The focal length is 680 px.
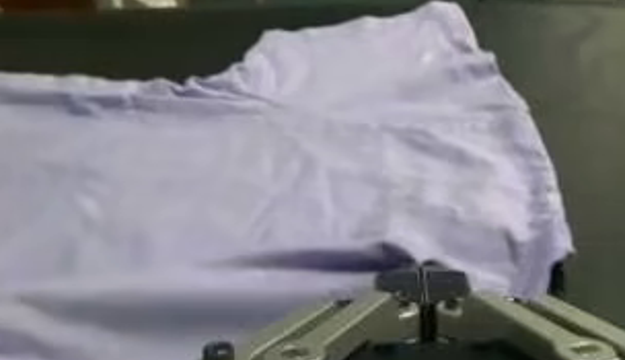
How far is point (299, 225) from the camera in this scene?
1.070ft

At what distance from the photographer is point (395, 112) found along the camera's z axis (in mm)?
391

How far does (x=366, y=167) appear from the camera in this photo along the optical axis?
0.352m

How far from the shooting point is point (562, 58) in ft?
1.338

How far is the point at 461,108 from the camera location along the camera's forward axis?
38.1 cm

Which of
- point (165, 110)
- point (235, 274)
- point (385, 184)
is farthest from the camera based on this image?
point (165, 110)

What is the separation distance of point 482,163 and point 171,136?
188mm

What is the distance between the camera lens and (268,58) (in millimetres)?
473

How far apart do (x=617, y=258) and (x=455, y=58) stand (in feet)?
0.636

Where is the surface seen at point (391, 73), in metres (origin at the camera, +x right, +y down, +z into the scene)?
(0.051, -0.069, 0.430)

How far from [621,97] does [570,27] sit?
9.4cm

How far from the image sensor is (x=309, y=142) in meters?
0.381

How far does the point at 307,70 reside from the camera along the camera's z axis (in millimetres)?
451

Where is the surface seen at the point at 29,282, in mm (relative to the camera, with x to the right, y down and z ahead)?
(-127, 45, 326)

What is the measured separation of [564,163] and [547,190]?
0.030 metres

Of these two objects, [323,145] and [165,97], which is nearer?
[323,145]

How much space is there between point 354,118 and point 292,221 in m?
0.091

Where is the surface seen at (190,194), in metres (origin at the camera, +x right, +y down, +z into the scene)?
(-0.062, 0.007, 0.362)

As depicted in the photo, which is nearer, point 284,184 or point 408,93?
point 284,184

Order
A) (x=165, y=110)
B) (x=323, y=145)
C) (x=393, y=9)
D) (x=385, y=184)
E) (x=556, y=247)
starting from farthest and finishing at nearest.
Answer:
(x=393, y=9) → (x=165, y=110) → (x=323, y=145) → (x=385, y=184) → (x=556, y=247)

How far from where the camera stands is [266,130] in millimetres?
400

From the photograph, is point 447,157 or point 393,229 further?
point 447,157

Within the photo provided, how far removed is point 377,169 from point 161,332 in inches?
5.12
